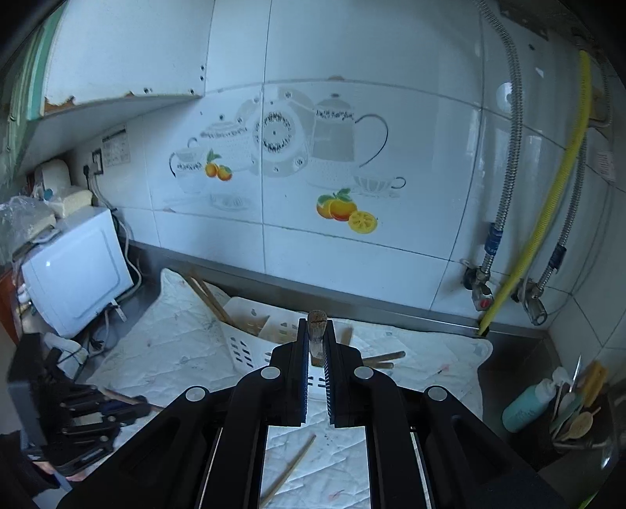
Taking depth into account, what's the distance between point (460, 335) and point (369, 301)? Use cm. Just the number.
19.2
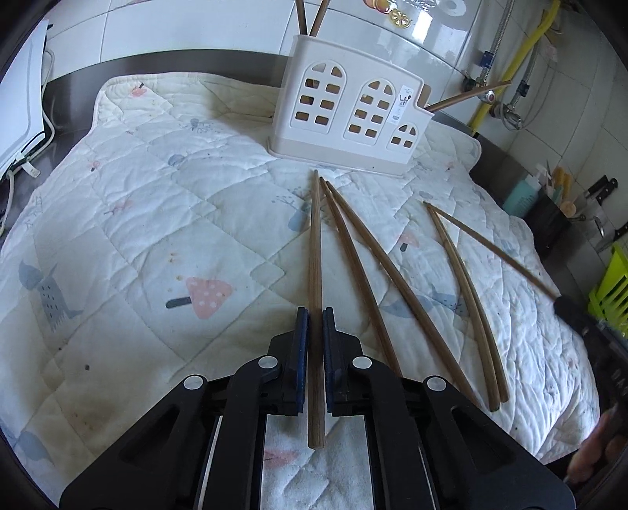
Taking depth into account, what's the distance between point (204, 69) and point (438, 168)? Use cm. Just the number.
46.3
